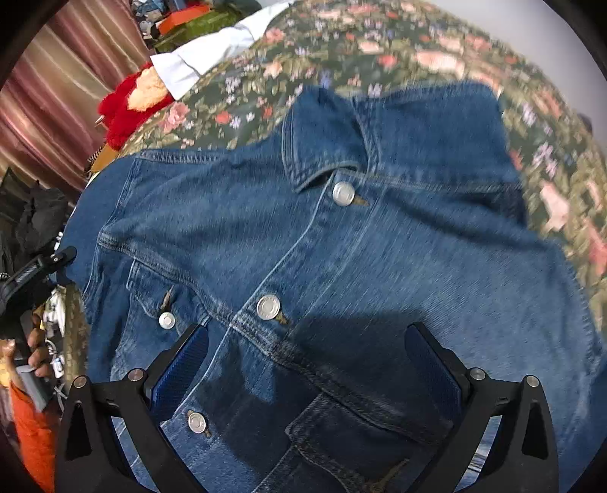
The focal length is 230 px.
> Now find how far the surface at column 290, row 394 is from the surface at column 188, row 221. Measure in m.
0.171 m or so.
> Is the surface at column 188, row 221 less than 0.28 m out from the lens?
Yes
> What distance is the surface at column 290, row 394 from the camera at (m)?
It's about 0.119 m away.
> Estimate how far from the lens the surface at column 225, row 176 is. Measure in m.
I'd say 0.209 m.
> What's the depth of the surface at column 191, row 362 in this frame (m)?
Depth: 0.088 m.
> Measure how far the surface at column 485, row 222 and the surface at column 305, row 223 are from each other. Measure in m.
I get 0.131 m.
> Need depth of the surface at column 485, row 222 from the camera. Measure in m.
It's about 0.118 m away.
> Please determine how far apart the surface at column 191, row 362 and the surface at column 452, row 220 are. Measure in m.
I'd say 0.170 m.
